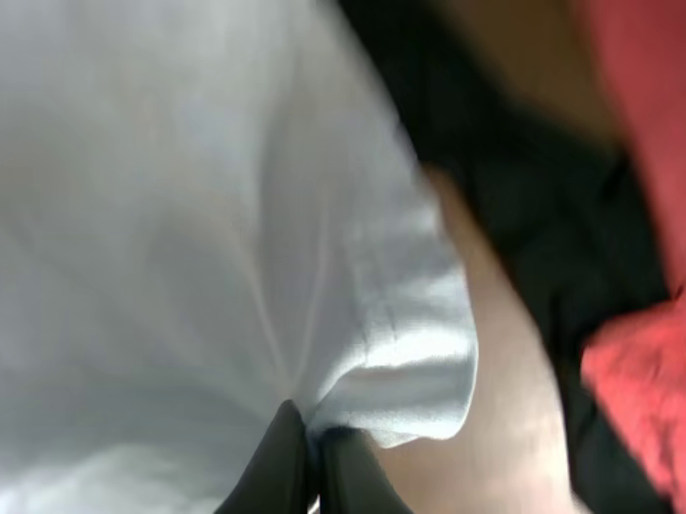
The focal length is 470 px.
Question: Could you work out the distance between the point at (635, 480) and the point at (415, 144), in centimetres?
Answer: Approximately 34.2 cm.

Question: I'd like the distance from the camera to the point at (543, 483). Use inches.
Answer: 16.5 in from the camera.

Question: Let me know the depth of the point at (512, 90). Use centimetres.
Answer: The depth is 39.0 cm.

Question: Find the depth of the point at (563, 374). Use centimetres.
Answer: 40.7 cm or so.

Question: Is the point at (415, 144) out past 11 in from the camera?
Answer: yes

